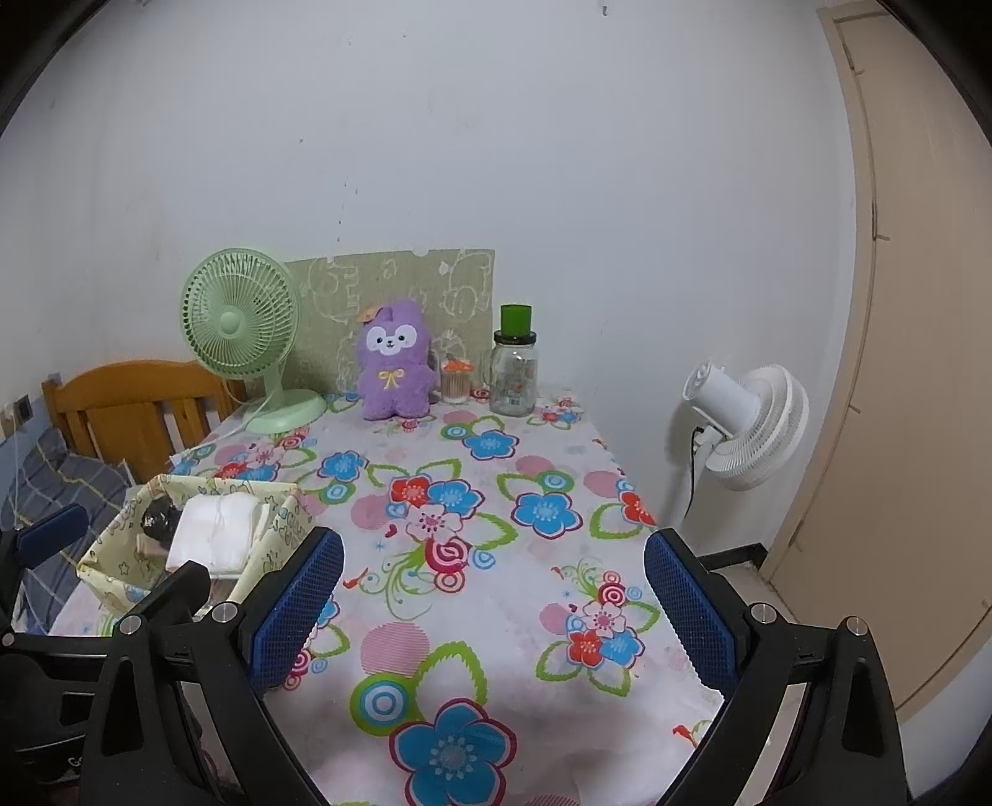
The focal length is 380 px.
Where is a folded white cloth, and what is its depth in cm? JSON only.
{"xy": [214, 536], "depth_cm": 22.1}
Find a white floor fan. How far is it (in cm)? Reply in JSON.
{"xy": [756, 427], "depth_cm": 63.0}
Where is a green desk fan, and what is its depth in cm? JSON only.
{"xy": [239, 326], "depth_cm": 46.8}
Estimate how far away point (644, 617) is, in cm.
29.0
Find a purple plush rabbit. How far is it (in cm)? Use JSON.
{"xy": [395, 359], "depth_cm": 63.3}
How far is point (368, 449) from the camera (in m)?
0.56
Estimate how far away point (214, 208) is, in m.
0.55
